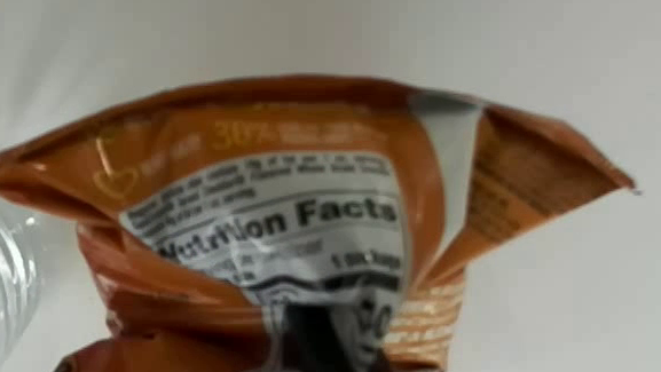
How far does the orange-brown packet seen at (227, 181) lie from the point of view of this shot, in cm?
14.6
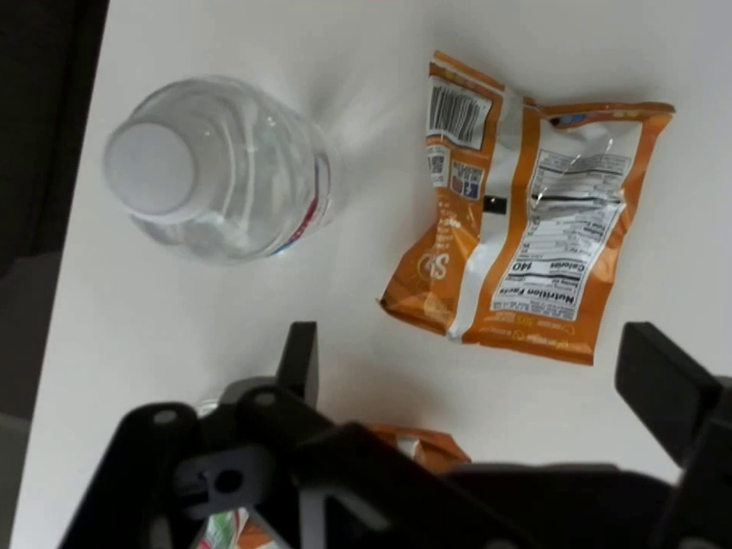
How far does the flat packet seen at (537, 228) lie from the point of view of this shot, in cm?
32.1
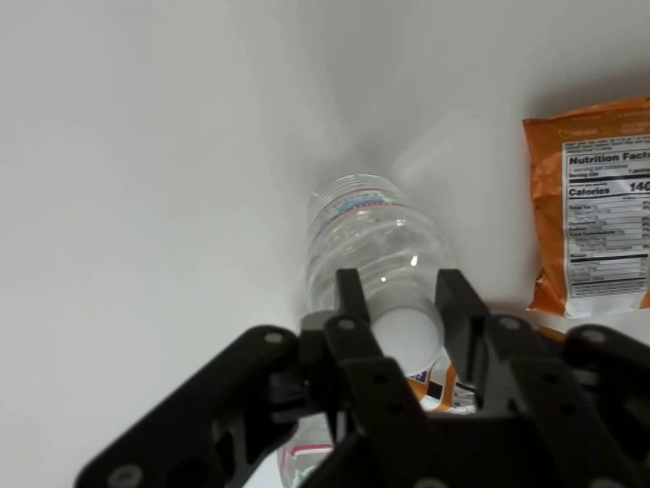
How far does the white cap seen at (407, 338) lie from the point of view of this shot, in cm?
15.8
